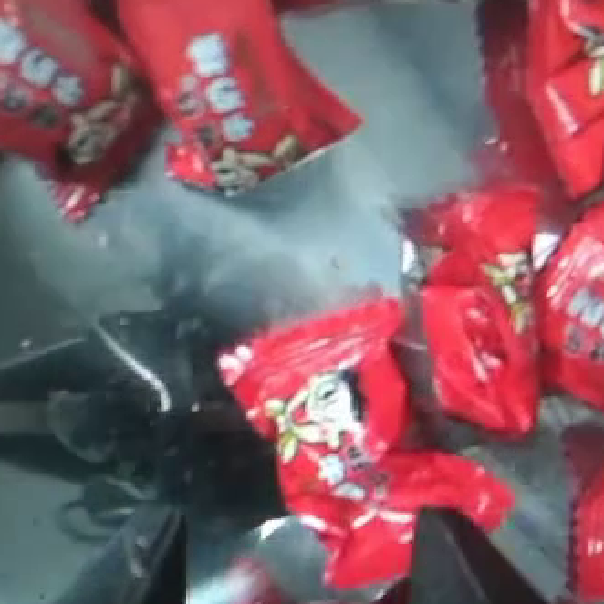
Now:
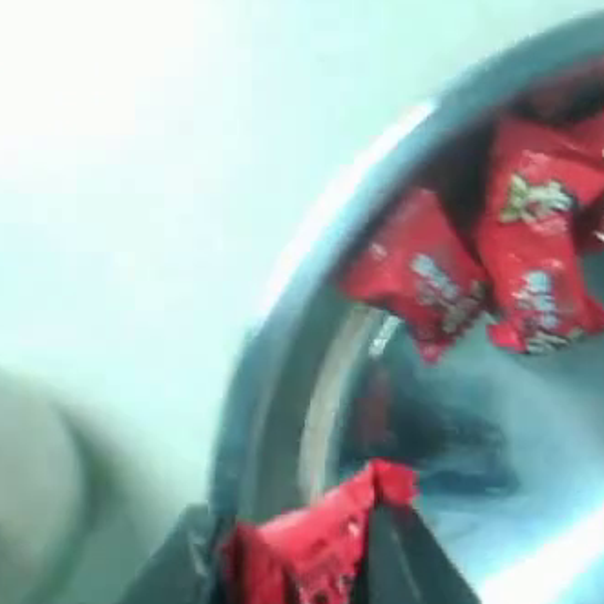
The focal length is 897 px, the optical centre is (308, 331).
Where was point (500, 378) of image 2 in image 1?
[205, 228]
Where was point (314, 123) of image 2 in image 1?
out of view
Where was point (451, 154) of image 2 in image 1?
out of view
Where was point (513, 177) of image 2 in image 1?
out of view
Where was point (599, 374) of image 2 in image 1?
[353, 207]
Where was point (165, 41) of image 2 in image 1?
out of view
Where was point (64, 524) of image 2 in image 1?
out of view
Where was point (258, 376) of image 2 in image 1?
out of view
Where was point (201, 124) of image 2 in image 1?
out of view
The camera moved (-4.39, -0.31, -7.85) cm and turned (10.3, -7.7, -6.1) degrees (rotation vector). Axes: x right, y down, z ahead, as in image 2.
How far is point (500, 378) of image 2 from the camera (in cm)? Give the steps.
Same point in image 1: (205, 228)
Lens distortion: small
With the camera's turn undone = (205, 228) rotated by (-10.3, 7.7, 6.1) degrees = (329, 386)
Parallax in x = 329 - 500 = -171 px
Pixels from centre = 329 - 308 = 21 px
Depth = (focal length * move right - pixels from centre * move ahead) / parallax = (897 * (-4.39) - 21 * (-7.85)) / (-171) = (-3937.83 - (-164.85)) / (-171) = -3772.98 / (-171) = 22.1 cm
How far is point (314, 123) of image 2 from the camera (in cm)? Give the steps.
Same point in image 1: out of view, so can't triangulate
Depth ~ 21.9 cm
